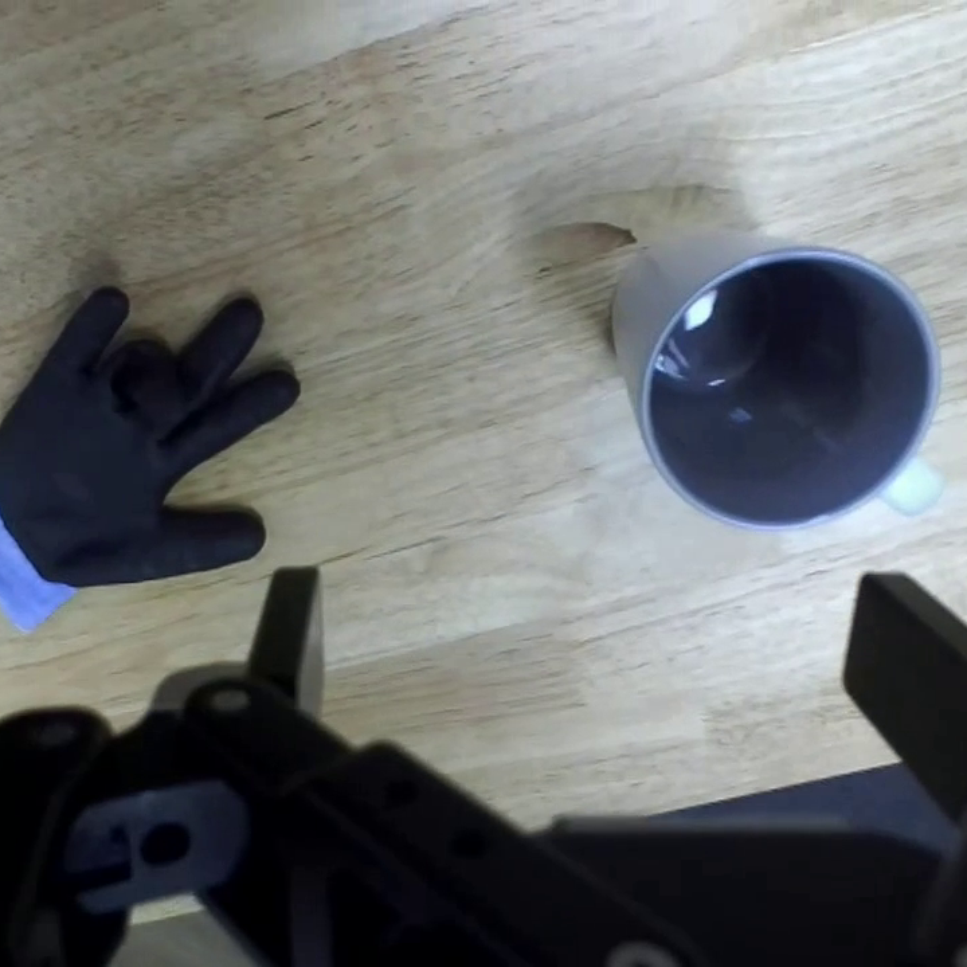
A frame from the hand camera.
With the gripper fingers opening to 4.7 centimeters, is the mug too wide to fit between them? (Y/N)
Y
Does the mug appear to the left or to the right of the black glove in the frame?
Right
